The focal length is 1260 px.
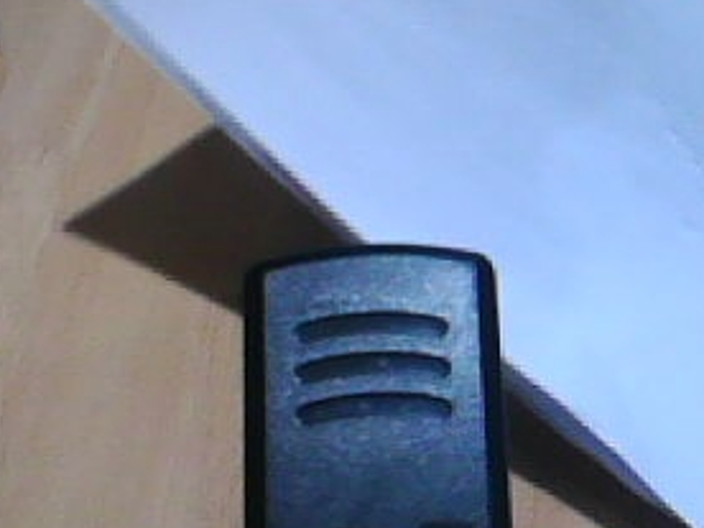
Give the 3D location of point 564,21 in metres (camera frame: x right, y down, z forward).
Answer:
(0.039, -0.044, 0.229)

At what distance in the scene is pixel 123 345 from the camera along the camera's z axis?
26.4cm

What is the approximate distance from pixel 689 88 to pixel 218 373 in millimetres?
107

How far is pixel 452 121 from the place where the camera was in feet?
0.74

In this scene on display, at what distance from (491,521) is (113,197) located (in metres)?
0.17

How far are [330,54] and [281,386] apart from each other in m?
0.09

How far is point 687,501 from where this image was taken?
0.738 ft

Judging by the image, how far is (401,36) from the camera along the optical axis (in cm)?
22.5

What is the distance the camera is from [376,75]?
0.22 metres

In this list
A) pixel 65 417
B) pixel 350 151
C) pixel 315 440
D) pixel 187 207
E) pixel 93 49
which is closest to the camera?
pixel 315 440

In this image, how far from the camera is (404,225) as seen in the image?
21.7 centimetres

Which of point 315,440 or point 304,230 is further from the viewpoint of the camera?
point 304,230

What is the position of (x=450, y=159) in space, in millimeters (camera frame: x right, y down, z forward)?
(18, -18, 223)

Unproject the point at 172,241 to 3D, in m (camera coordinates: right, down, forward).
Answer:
(-0.039, -0.005, 0.280)

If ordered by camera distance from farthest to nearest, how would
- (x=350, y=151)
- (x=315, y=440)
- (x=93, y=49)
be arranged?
(x=93, y=49) → (x=350, y=151) → (x=315, y=440)

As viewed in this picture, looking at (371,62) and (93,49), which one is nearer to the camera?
(371,62)

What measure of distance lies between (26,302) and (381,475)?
0.15 meters

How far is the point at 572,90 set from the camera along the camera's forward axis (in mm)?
230

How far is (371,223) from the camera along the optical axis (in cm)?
21.7

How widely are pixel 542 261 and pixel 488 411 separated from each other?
8.1 centimetres

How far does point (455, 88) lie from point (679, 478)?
0.08 m

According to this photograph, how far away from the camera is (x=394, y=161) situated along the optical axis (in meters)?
0.22
